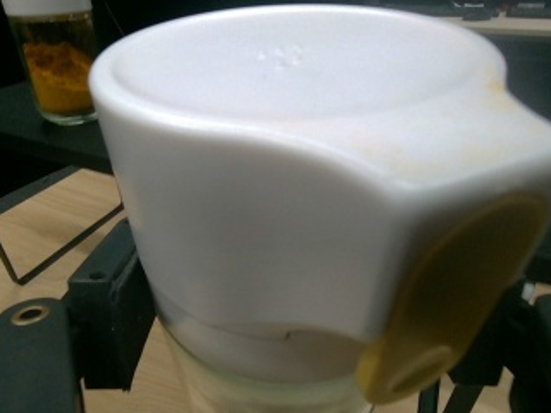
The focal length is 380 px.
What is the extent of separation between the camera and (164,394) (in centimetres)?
28.9

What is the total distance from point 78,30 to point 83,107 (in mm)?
54

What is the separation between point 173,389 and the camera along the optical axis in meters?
0.293

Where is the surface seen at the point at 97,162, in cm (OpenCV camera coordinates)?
(-11.8, -2.9, 23.8)

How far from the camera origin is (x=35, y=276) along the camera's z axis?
0.391m

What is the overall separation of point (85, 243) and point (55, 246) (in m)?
0.034

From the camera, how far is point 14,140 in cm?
26.2

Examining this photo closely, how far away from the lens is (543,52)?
53.67 inches

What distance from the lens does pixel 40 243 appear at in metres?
0.434

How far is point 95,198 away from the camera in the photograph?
513mm

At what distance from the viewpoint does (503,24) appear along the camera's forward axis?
1.396m

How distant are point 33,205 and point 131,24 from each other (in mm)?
1116

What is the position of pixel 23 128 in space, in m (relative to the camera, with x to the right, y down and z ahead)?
(-0.193, -0.060, 0.269)

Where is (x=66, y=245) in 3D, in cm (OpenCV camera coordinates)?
(-25.5, 4.7, 43.3)

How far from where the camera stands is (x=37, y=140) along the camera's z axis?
25.4 centimetres

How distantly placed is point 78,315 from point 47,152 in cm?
23.2

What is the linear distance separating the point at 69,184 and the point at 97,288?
55.3 cm
